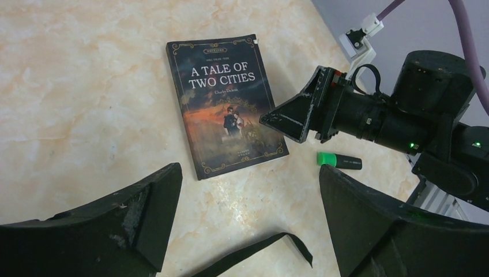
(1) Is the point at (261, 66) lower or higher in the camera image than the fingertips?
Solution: The point at (261, 66) is higher in the camera image.
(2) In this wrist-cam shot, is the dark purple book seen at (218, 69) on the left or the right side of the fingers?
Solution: Aligning the TCP with the dark purple book seen at (218, 69) requires a shift to the left.
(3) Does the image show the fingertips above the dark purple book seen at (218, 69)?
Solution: No.
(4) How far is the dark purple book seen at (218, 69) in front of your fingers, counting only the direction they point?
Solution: Only counting the approach direction, the dark purple book seen at (218, 69) is forward of the fingertip plane by 0.254 metres.
